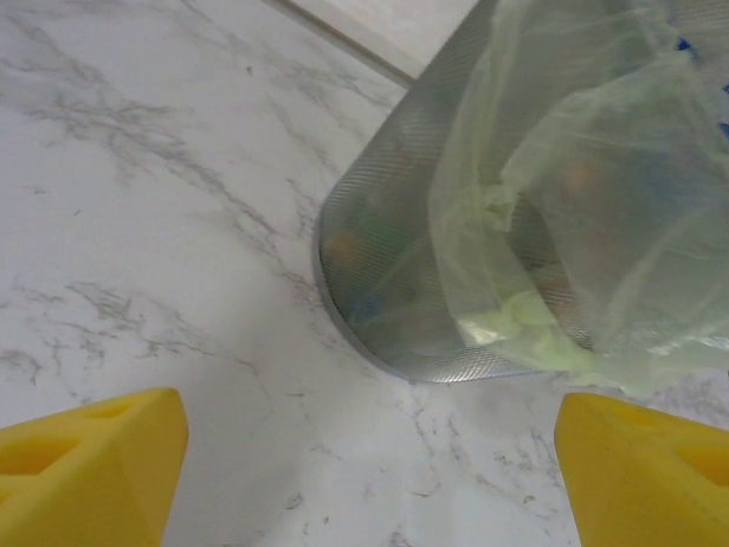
- Find the distance between the bin seen at (380, 261) and the camera.
1) 0.200m
2) 0.301m
3) 0.452m
4) 0.680m
- 2) 0.301m
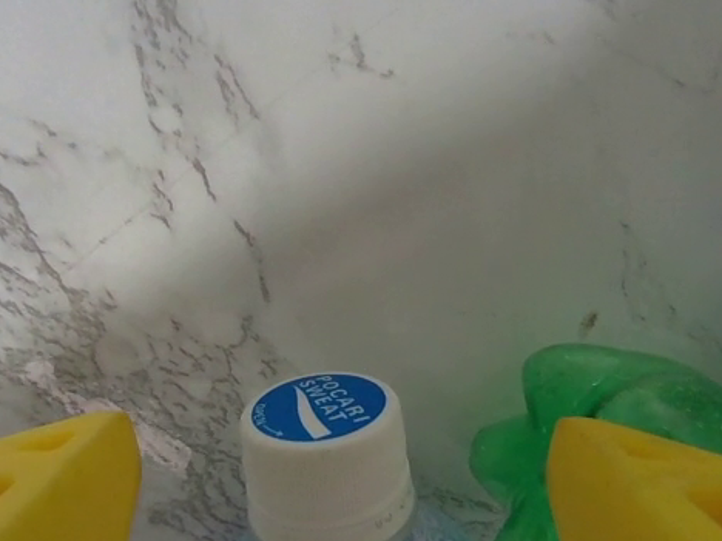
- Find the distance between the point at (45, 403) and the camera.
1) 0.028m
2) 0.128m
3) 0.060m
- 2) 0.128m
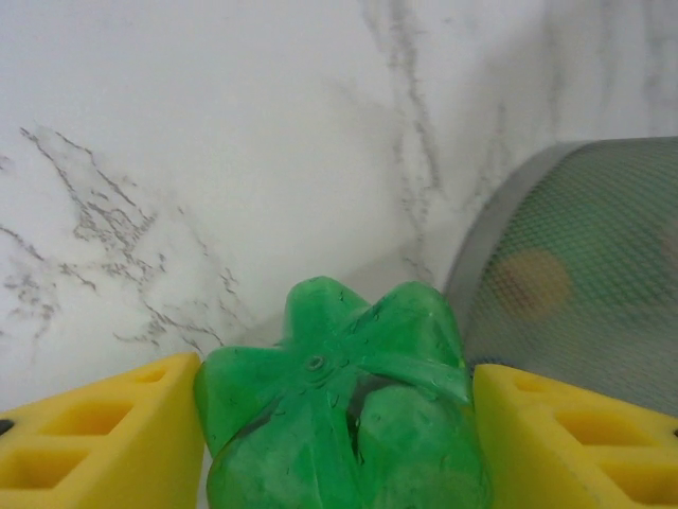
- Find the distance between the green bottle seen at (340, 423) and the camera.
1) 0.073m
2) 0.042m
- 1) 0.073m
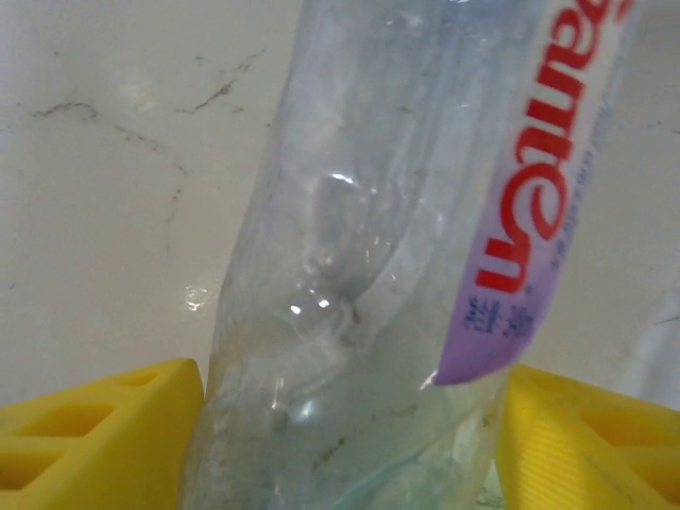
- Find the distance between the point at (601, 283) and the camera.
1) 0.022m
2) 0.010m
3) 0.047m
4) 0.103m
- 4) 0.103m
